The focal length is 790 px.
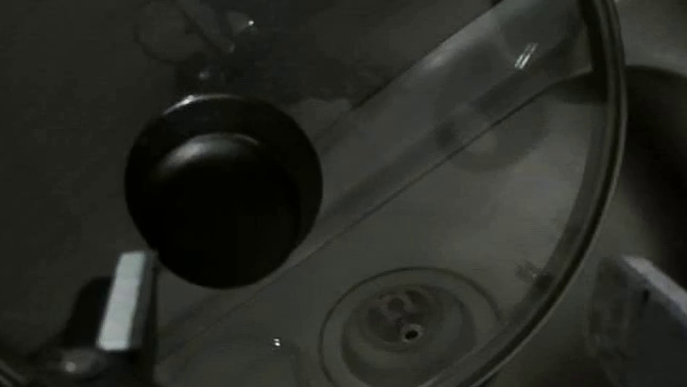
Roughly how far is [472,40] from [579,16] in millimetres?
33

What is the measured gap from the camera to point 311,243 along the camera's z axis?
294 millimetres

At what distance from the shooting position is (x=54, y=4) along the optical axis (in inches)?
9.69

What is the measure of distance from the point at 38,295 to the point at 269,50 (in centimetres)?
13.1

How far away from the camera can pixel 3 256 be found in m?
0.284

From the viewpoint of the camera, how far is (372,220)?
295 millimetres

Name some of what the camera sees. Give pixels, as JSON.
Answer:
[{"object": "black knob", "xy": [220, 201]}]

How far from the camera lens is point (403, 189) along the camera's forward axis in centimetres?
28.9

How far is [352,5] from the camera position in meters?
0.258

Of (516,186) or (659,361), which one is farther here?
(516,186)

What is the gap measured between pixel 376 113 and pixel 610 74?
0.074m

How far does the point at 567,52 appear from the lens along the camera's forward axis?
0.271 meters

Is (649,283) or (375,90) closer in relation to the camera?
(649,283)

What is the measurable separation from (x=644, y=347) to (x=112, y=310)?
94 millimetres

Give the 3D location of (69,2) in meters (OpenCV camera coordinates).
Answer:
(-0.088, -0.062, 0.246)

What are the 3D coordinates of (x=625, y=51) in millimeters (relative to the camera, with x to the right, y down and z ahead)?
(88, -45, 268)

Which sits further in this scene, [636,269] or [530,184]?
[530,184]

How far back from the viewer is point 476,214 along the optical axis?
29.9 centimetres
